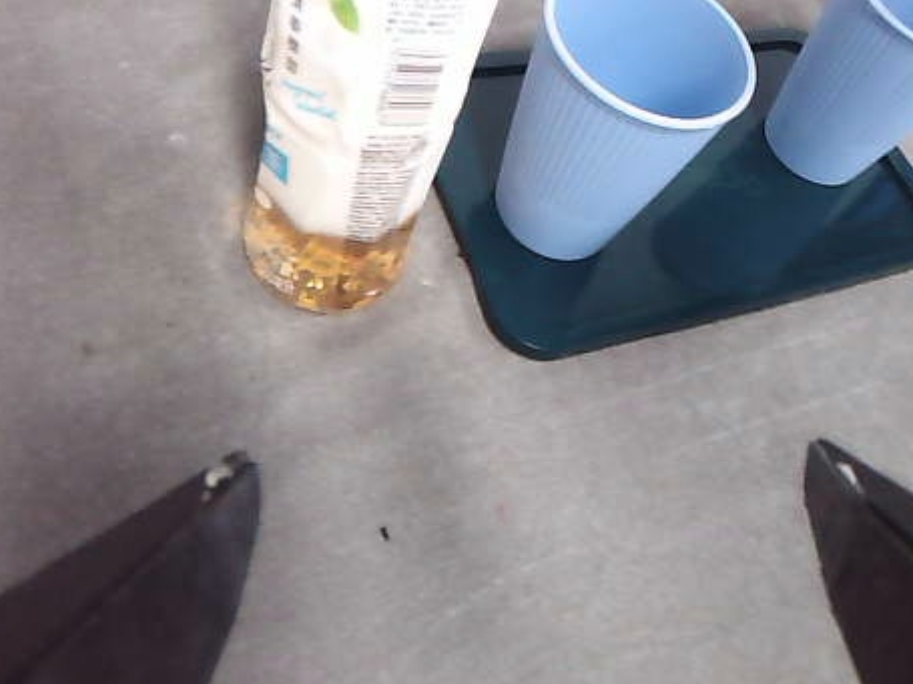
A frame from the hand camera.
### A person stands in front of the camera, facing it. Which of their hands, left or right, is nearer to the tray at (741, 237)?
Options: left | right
left

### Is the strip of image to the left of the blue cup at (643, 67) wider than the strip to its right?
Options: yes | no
yes

